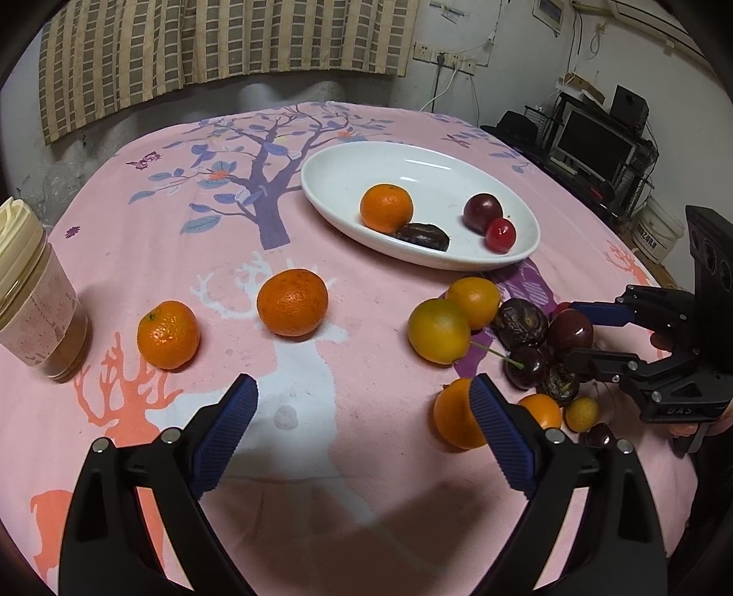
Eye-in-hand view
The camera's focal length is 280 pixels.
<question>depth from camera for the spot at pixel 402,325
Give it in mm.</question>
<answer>187 mm</answer>
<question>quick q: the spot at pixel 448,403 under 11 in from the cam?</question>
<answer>Yes</answer>
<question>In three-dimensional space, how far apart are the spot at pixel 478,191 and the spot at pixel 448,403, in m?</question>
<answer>0.301 m</answer>
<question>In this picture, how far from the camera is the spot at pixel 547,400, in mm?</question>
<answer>127 mm</answer>
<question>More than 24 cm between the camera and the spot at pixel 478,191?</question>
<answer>Yes</answer>
